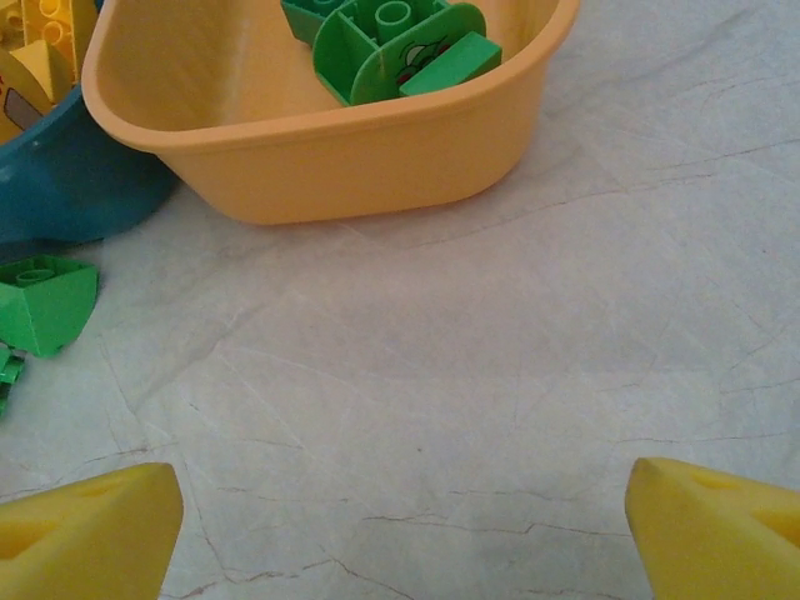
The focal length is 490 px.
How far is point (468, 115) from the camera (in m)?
0.137
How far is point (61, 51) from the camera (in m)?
0.258
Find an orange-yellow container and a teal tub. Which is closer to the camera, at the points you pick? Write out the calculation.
Orange-yellow container: at (325, 163), depth ≈ 15.3 cm
Teal tub: at (63, 188), depth ≈ 18.5 cm
Comparison: 15.3 < 18.5
Closer: orange-yellow container
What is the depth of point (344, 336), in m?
0.181
